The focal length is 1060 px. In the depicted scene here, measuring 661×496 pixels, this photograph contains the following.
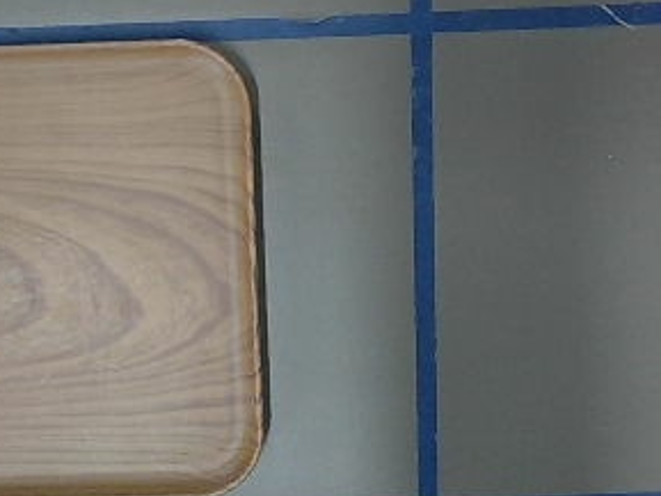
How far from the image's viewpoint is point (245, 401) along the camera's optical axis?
0.52 metres

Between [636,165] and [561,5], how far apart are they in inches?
3.31

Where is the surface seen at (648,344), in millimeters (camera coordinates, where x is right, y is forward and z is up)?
(154, 527, -46)

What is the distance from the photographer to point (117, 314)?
1.678ft

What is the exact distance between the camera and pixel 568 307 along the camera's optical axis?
522mm

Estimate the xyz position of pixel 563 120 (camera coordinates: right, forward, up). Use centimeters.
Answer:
(11.0, 50.4, 6.1)

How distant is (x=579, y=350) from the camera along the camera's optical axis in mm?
526

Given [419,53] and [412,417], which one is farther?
[412,417]

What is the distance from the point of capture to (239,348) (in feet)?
1.70

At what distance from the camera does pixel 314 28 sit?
1.609ft

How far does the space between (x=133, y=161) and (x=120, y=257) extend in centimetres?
4.7

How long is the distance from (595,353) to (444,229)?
0.317 ft

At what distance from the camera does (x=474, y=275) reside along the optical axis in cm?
51.7

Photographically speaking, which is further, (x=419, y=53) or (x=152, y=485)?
(x=152, y=485)

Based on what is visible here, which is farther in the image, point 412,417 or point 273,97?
point 412,417

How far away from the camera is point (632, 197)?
51.2 centimetres

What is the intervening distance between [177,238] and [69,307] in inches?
2.48

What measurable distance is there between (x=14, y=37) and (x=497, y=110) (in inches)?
9.03

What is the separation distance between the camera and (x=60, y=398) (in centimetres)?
51.9

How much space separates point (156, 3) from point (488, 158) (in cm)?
17.2

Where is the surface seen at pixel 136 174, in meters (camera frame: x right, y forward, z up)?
(-0.093, 0.499, 0.035)
